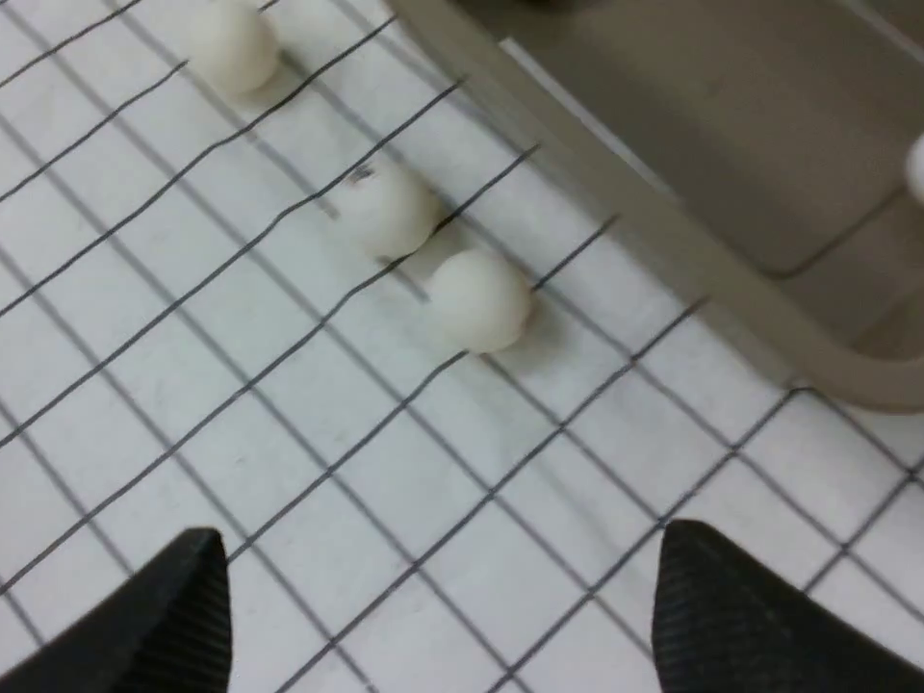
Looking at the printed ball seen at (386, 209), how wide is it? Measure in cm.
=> 4.0
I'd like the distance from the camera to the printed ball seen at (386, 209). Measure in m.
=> 0.332
